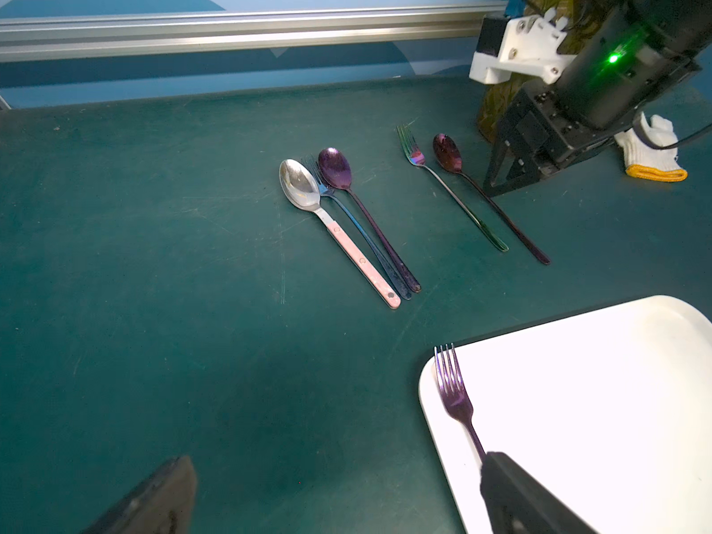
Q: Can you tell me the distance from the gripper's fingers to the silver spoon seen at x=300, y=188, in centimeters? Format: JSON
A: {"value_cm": 28.8}
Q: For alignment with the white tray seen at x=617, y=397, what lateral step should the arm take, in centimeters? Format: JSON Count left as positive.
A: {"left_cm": -24.5}
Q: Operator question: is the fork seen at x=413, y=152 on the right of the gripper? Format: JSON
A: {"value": true}
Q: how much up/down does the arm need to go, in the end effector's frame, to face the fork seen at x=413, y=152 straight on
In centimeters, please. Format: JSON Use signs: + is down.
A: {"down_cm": -5.5}
